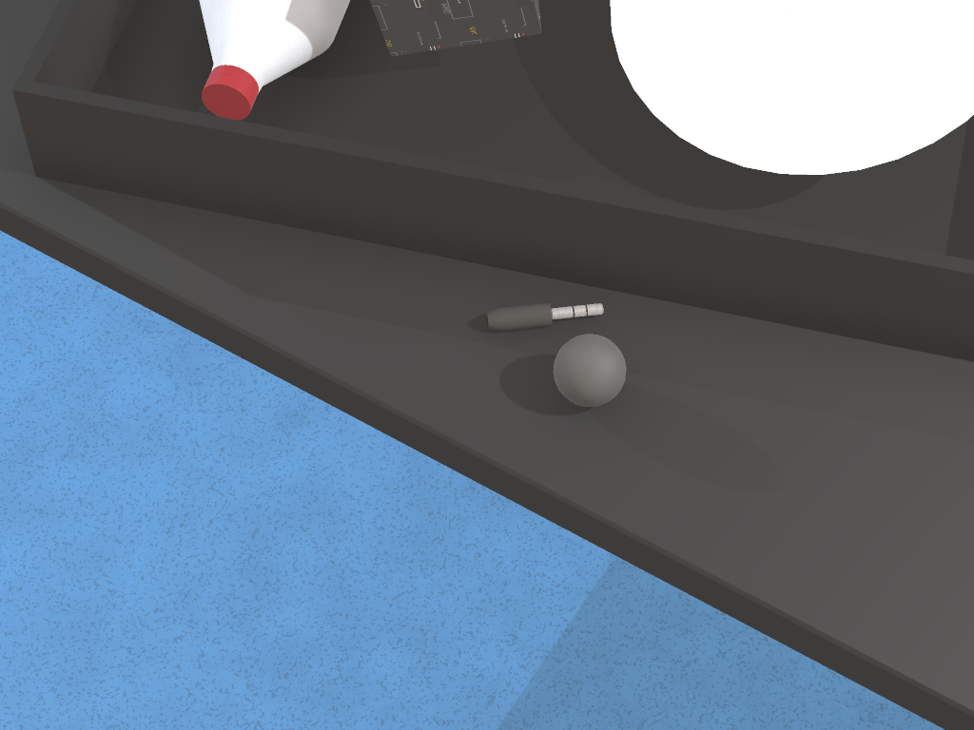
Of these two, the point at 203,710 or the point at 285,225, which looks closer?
the point at 285,225

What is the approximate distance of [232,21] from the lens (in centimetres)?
123.9

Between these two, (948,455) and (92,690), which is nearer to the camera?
(948,455)

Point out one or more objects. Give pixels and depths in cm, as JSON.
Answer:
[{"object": "plug", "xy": [536, 316], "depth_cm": 118.5}]

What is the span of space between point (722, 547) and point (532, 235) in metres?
0.21

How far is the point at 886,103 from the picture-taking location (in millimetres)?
1198

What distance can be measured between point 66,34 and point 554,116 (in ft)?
0.97

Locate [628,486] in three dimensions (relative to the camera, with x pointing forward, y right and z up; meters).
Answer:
(1.132, 0.076, -0.065)

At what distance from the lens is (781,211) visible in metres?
1.24

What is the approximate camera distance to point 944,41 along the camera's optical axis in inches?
47.51

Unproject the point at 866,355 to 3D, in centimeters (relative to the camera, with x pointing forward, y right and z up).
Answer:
(118.2, 21.2, 0.6)

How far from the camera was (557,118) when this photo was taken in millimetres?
1284

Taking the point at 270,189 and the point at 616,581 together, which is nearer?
the point at 270,189

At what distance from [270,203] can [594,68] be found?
22.7cm

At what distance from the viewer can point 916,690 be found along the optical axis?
1066 mm

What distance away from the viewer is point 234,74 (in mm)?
1226

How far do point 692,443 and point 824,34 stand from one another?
10.36 inches

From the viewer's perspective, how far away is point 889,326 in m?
1.17
